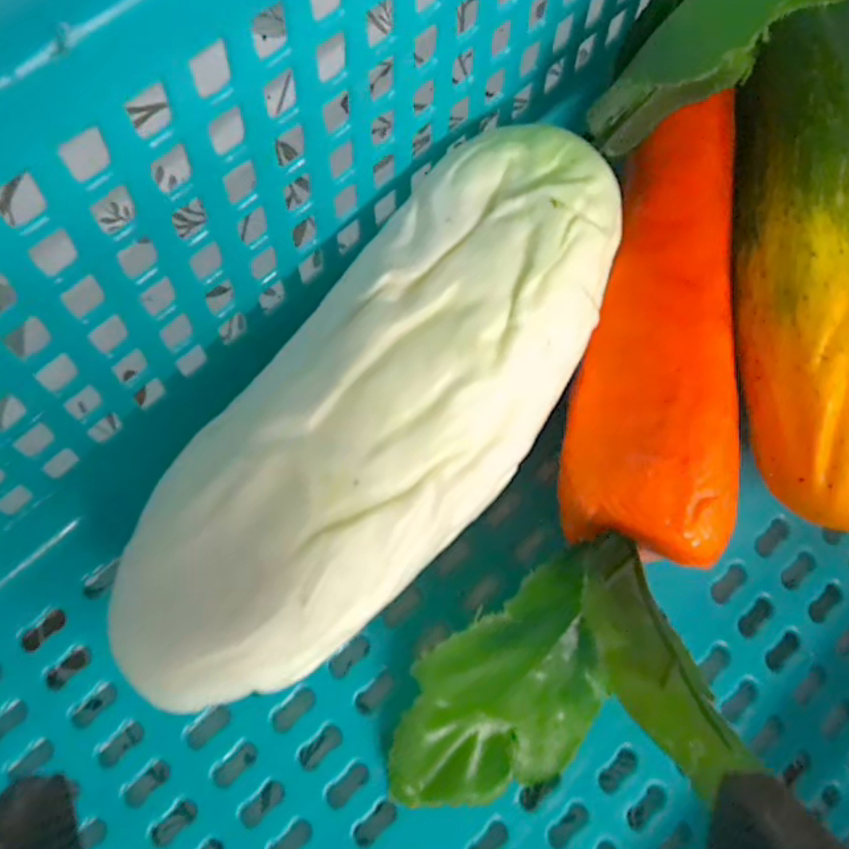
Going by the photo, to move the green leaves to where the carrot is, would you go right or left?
right

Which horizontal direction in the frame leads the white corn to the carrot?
right

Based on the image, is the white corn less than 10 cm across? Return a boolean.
true

